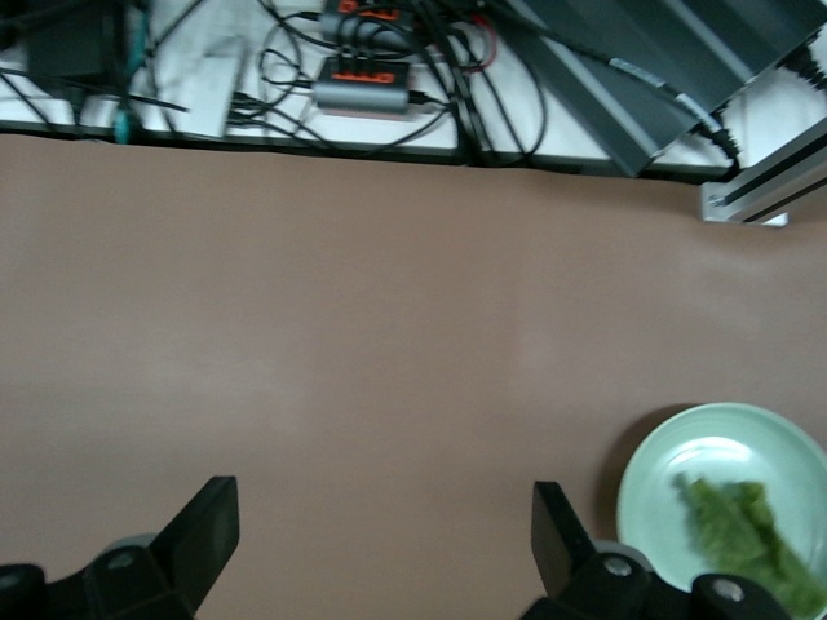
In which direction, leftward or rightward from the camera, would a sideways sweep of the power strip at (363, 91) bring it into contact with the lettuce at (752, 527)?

rightward

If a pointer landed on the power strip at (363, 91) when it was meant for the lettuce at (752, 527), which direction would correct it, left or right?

right

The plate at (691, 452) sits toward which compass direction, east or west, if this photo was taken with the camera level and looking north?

east

